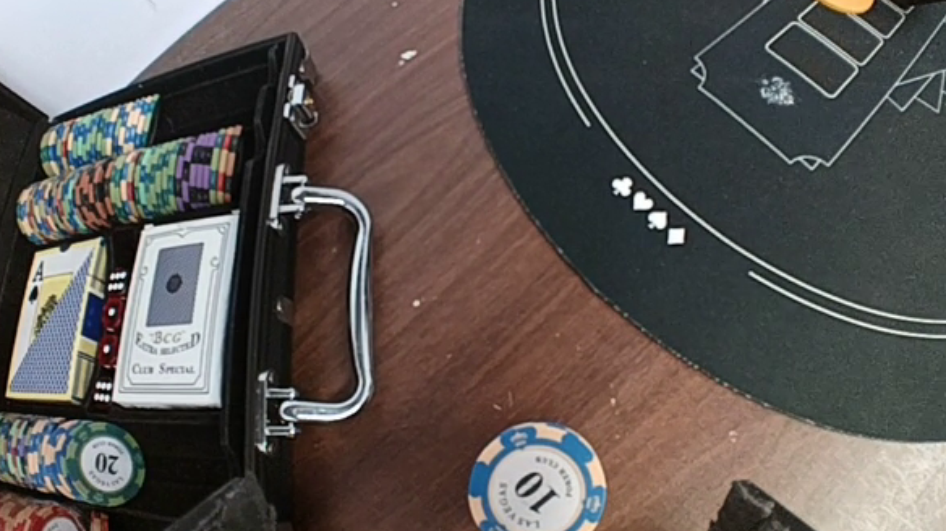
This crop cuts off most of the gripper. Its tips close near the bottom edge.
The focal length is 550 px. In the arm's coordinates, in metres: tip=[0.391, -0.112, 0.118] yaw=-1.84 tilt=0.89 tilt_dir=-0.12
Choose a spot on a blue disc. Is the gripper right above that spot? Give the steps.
Blue disc: pixel (538, 489)
Where the gripper would land: (527, 507)
Gap right in the image ≈ 0.004 m
Gap up in the image ≈ 0.005 m
Image right, in the arm's axes = (cos(yaw), sin(yaw)) = (cos(-1.84), sin(-1.84)) = (-0.266, -0.964)
Image up, in the arm's axes = (-sin(yaw), cos(yaw)) = (0.964, -0.266)
Move = gap right * image right + gap up * image up = 0.004 * (-0.266, -0.964) + 0.005 * (0.964, -0.266) = (0.004, -0.005) m
New position = tip + move = (0.391, -0.112) + (0.004, -0.005) = (0.395, -0.117) m
Distance to move = sqrt(0.004^2 + (-0.005)^2) = 0.006 m
Lined up (within 0.02 m)? 0.006 < 0.02, so yes
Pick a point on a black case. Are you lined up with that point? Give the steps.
Black case: pixel (200, 88)
Where the gripper would land: (527, 507)
Gap right in the image ≈ -0.185 m
Gap up in the image ≈ 0.205 m
Image right, in the arm's axes = (cos(yaw), sin(yaw)) = (cos(-1.84), sin(-1.84)) = (-0.266, -0.964)
Image up, in the arm's axes = (-sin(yaw), cos(yaw)) = (0.964, -0.266)
Move = gap right * image right + gap up * image up = -0.185 * (-0.266, -0.964) + 0.205 * (0.964, -0.266) = (0.247, 0.124) m
New position = tip + move = (0.391, -0.112) + (0.247, 0.124) = (0.638, 0.012) m
Distance to move = sqrt(0.247^2 + 0.124^2) = 0.276 m
Lined up (within 0.02 m)? 0.276 >= 0.02, so no
